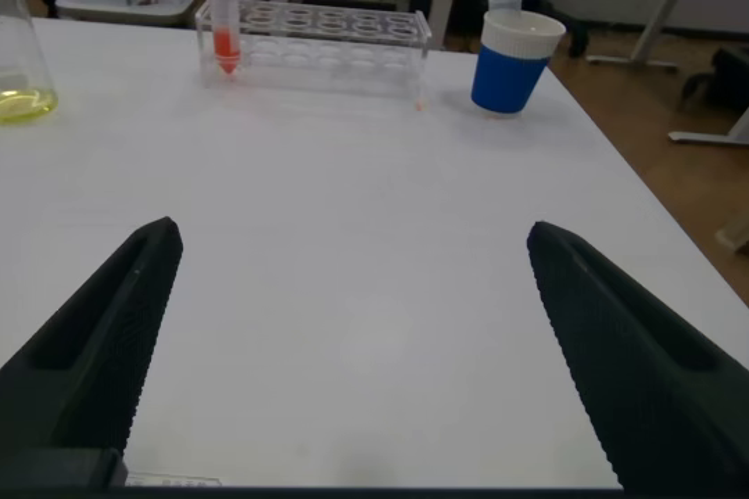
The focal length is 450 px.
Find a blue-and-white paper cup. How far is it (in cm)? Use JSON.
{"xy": [523, 33], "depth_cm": 41.5}
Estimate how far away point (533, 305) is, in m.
0.300
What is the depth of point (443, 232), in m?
0.347
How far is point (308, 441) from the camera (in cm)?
22.6
